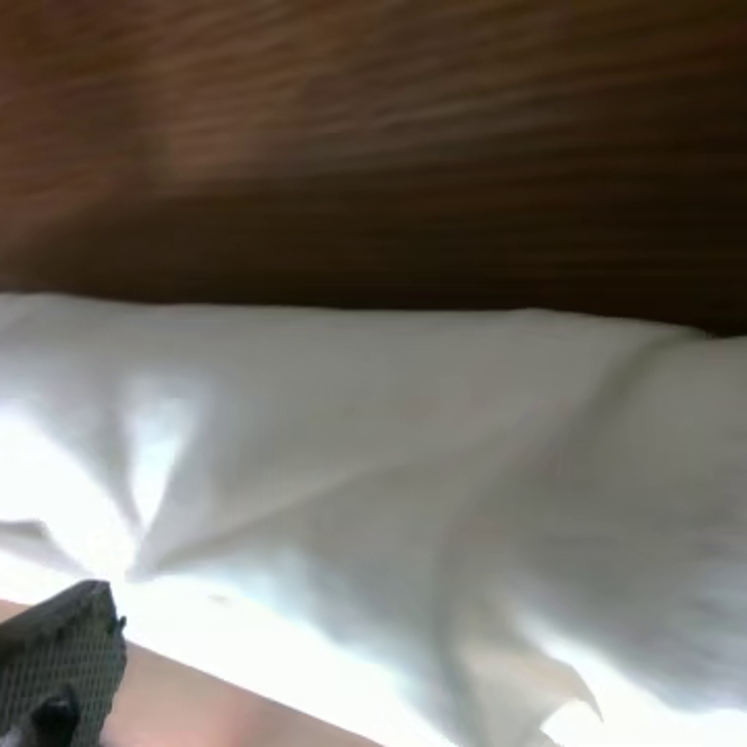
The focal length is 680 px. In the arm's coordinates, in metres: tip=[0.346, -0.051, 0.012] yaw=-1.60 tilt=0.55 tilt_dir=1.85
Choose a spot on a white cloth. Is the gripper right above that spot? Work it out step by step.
White cloth: pixel (455, 521)
Spot straight below the gripper: (432, 618)
Offset right in the picture ~ 0.002 m
Offset up in the picture ~ 0.016 m
Picture right, in the arm's axes = (cos(yaw), sin(yaw)) = (cos(-1.60), sin(-1.60)) = (-0.029, -1.000)
Picture up, in the arm's axes = (-sin(yaw), cos(yaw)) = (1.000, -0.029)
Move = offset right * picture right + offset up * picture up = 0.002 * (-0.029, -1.000) + 0.016 * (1.000, -0.029) = (0.016, -0.002) m
New position = tip + move = (0.346, -0.051) + (0.016, -0.002) = (0.362, -0.053) m
Distance to move = sqrt(0.016**2 + (-0.002)**2) = 0.016 m
Lined up (within 0.02 m)? 0.016 < 0.02, so yes
